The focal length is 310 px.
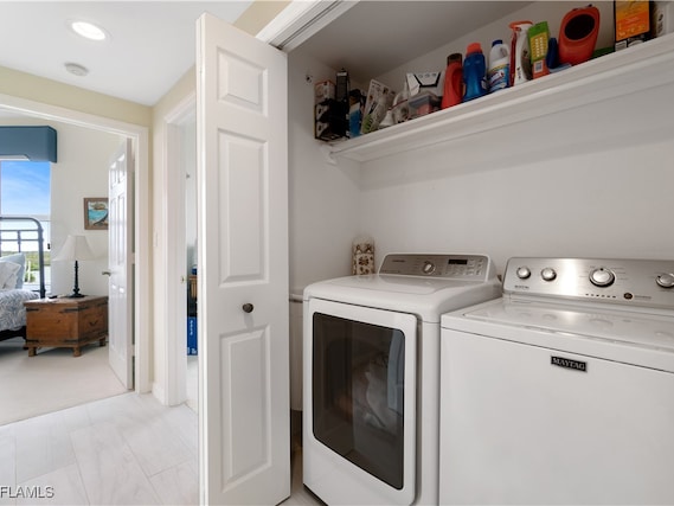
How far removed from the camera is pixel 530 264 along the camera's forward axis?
1.28 meters

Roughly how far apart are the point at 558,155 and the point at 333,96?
1.25 metres

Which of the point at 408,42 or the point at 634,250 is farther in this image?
the point at 408,42

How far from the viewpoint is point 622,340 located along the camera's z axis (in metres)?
0.71

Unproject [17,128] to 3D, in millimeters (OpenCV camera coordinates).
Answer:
(-4151, -1621, 4289)

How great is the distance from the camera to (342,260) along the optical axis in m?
2.12

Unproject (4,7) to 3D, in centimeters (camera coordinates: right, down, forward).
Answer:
(-167, -124, 166)

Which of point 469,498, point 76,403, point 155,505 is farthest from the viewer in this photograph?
point 76,403

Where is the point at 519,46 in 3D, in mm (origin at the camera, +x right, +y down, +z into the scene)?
(767, -864, 1282)

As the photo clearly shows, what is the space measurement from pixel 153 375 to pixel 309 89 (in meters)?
2.55

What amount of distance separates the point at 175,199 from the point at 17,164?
13.3ft

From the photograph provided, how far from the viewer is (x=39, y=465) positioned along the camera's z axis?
1.81 m

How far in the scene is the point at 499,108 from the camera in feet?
4.39

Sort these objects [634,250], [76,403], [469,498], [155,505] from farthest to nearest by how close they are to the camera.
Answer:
[76,403]
[155,505]
[634,250]
[469,498]

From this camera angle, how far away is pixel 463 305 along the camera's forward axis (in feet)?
3.79

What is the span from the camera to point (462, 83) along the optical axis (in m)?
1.50

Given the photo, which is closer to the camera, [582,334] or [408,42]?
[582,334]

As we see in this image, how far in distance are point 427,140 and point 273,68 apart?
87 cm

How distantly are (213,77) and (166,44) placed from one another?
3.38 ft

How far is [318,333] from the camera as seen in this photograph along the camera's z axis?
4.70 feet

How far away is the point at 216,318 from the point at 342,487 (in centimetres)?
89

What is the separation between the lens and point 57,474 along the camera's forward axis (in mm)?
1725

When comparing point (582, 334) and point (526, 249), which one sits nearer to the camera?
point (582, 334)
